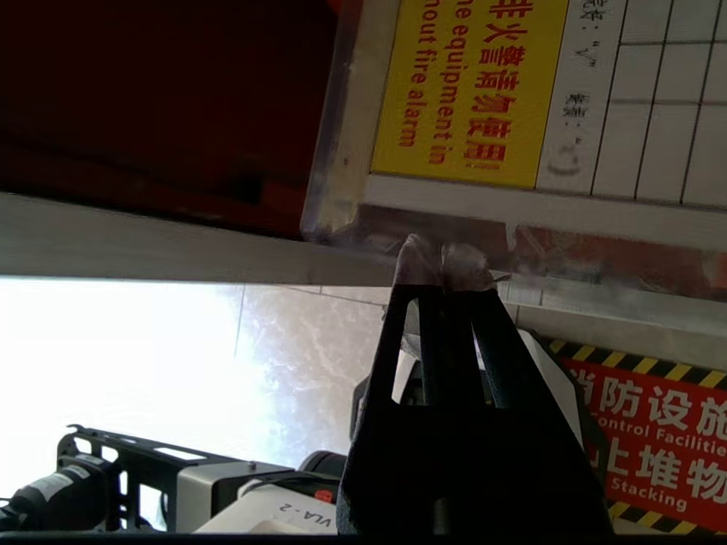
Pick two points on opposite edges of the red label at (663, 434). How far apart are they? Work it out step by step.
Physical size ~ 31.3 cm
Opposite edges: (648, 510), (674, 381)
Apparent size = sqrt((674 - 648)**2 + (510 - 381)**2) = 132 px
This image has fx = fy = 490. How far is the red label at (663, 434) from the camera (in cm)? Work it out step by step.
Distance = focal length * physical size / apparent size = 490 * 31.3 / 132 = 116.2 cm
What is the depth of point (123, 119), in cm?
16.4
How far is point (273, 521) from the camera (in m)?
0.492
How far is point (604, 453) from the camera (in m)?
1.171
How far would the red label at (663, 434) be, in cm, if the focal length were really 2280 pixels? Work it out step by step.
Distance = focal length * physical size / apparent size = 2280 * 31.3 / 132 = 540.6 cm
